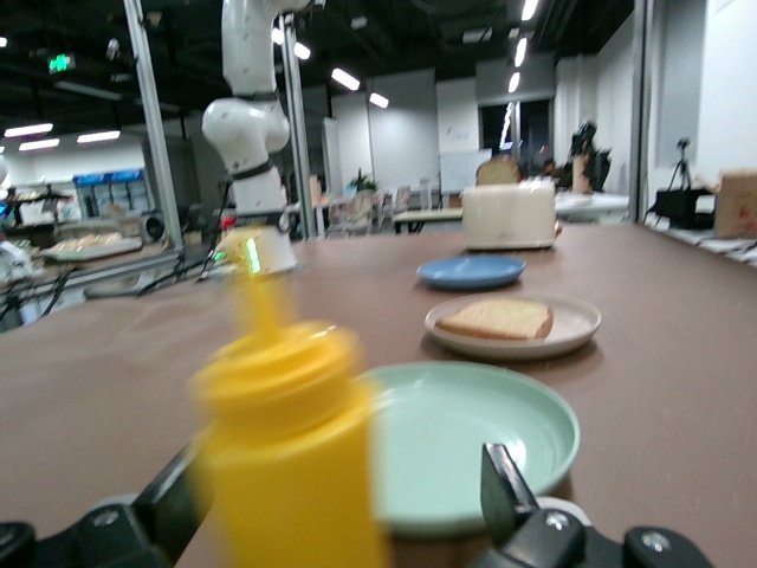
[request] The gripper needs to line up with the bread near column 485, row 318; what side-to-side move does that take?
1) right 13.6 centimetres
2) left 13.6 centimetres
[reply] 1
[request] How far in the gripper's pointing direction does the bread near column 485, row 318 lie beyond the fingertips?
1) 181.0 centimetres
2) 62.8 centimetres
3) 106.7 centimetres
4) 37.0 centimetres
[reply] 4
[request] Estimate the distance between the fingertips and the yellow plastic squeeze bottle near column 285, row 452.
1) 7.6 centimetres
2) 16.4 centimetres
[reply] 1
